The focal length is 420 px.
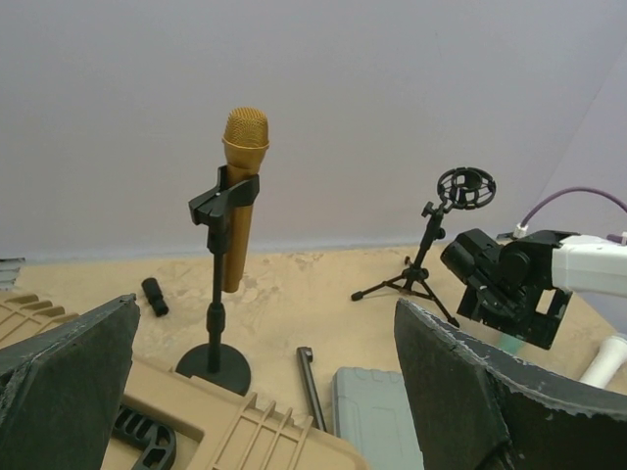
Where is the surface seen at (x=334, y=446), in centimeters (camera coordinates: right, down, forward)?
(1.7, 17.2, 34.1)

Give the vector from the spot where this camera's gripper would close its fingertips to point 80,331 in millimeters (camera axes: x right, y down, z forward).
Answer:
(-41, -2, -46)

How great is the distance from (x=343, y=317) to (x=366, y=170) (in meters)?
0.297

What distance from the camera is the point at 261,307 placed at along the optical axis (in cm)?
73.8

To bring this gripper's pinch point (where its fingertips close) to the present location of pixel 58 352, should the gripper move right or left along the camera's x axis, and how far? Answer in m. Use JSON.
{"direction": "left", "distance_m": 0.040}

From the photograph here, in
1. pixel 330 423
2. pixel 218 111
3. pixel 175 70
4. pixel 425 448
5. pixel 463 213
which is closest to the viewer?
pixel 425 448

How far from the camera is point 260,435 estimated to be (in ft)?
1.085

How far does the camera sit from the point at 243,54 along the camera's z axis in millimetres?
649

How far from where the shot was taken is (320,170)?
82.0cm

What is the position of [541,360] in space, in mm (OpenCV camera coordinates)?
(399, 221, 754)

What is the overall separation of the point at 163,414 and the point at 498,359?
1.014 ft

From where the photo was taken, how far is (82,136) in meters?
0.648

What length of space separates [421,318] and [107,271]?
2.431 ft

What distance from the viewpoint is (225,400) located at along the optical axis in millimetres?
350

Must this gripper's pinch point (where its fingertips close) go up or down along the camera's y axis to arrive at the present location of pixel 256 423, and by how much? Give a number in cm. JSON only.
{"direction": "down", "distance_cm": 12.7}

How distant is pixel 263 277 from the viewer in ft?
2.633

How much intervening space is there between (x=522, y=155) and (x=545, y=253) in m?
0.526

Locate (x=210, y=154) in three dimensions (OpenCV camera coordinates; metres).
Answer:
(-0.182, -0.142, 0.731)

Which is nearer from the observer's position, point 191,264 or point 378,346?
point 378,346

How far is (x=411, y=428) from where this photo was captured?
0.548 meters

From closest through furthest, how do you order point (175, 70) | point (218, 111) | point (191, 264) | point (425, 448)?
point (425, 448)
point (175, 70)
point (218, 111)
point (191, 264)

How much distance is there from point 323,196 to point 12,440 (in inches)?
31.40

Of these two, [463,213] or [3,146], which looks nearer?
[3,146]

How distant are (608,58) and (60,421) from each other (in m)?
1.076

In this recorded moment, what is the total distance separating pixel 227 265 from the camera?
50.6 centimetres

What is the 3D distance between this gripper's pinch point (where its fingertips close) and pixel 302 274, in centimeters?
68.5

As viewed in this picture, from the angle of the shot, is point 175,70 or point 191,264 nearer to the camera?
point 175,70
